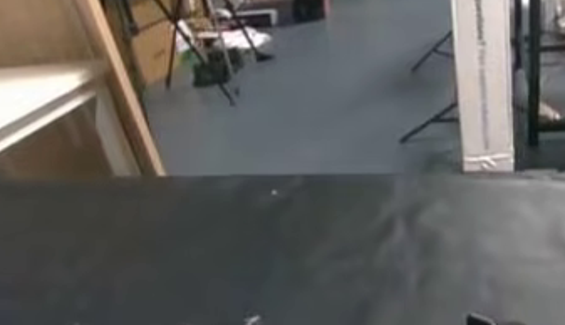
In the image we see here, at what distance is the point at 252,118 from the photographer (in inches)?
123.75

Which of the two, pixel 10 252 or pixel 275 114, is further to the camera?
pixel 275 114

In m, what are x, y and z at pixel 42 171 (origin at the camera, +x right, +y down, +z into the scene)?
(-0.722, 0.031, 1.758)

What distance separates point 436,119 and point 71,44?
4.755 ft

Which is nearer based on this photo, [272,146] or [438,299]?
[438,299]

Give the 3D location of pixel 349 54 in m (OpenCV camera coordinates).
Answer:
(0.479, -0.753, 3.898)

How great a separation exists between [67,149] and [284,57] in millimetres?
2610

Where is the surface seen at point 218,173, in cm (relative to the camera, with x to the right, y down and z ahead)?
(-28.6, 5.3, 259.9)

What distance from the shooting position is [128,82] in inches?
47.84

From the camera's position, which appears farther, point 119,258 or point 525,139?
point 525,139

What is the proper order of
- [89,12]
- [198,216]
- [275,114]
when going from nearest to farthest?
[198,216] < [89,12] < [275,114]

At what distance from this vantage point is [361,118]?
2.818 meters

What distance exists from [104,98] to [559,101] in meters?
2.098

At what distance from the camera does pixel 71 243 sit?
1.793ft

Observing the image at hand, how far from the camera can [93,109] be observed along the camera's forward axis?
4.378ft

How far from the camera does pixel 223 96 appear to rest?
141.30 inches

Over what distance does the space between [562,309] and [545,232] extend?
85mm

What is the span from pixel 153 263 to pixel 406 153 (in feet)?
6.516

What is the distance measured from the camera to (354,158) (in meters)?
2.419

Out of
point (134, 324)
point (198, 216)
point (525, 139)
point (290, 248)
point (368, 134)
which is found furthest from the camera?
point (368, 134)

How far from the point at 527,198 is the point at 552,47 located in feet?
10.052

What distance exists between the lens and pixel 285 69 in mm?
3854

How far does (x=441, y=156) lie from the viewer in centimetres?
225.5
